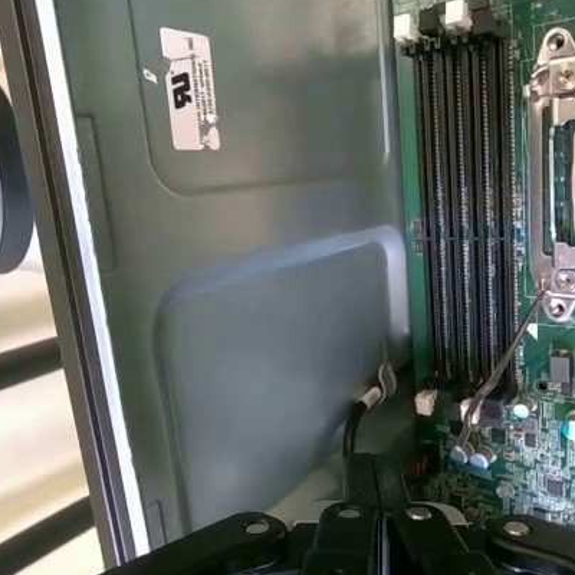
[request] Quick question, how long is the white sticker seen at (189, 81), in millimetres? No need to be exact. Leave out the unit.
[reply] 30
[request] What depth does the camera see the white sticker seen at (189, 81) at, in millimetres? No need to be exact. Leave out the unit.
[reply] 151
